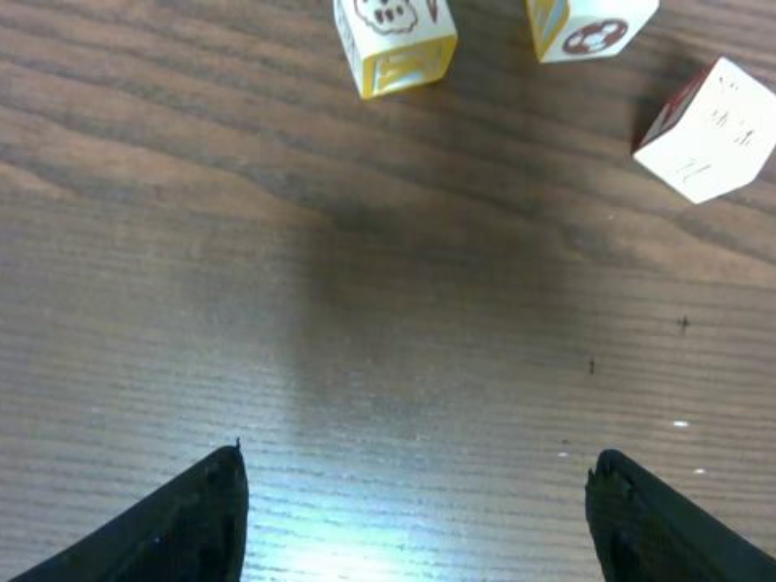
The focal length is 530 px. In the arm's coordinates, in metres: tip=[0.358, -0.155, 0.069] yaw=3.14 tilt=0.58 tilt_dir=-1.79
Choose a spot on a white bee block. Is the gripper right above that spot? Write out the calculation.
White bee block: at (723, 122)
Where the gripper would land: (382, 419)
Offset right in the image ≈ 0.103 m
Offset up in the image ≈ 0.094 m
Image right, in the arm's axes = (cos(yaw), sin(yaw)) = (cos(3.14), sin(3.14)) = (-1.000, 0.002)
Image up, in the arm's axes = (-sin(yaw), cos(yaw)) = (-0.002, -1.000)
Move = offset right × image right + offset up × image up = 0.103 × (-1.000, 0.002) + 0.094 × (-0.002, -1.000) = (-0.103, -0.094) m
Target = tip + move = (0.358, -0.155) + (-0.103, -0.094) = (0.255, -0.249) m
Distance to move = √((-0.103)² + (-0.094)²) = 0.139 m
Lined up (within 0.02 m)? 0.139 ≥ 0.02, so no
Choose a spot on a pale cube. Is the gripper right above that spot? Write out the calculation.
Pale cube: at (582, 29)
Where the gripper would land: (382, 419)
Offset right in the image ≈ 0.062 m
Offset up in the image ≈ 0.127 m
Image right, in the arm's axes = (cos(yaw), sin(yaw)) = (cos(3.14), sin(3.14)) = (-1.000, 0.002)
Image up, in the arm's axes = (-sin(yaw), cos(yaw)) = (-0.002, -1.000)
Move = offset right × image right + offset up × image up = 0.062 × (-1.000, 0.002) + 0.127 × (-0.002, -1.000) = (-0.062, -0.127) m
Target = tip + move = (0.358, -0.155) + (-0.062, -0.127) = (0.296, -0.282) m
Distance to move = √((-0.062)² + (-0.127)²) = 0.141 m
Lined up (within 0.02 m)? 0.141 ≥ 0.02, so no
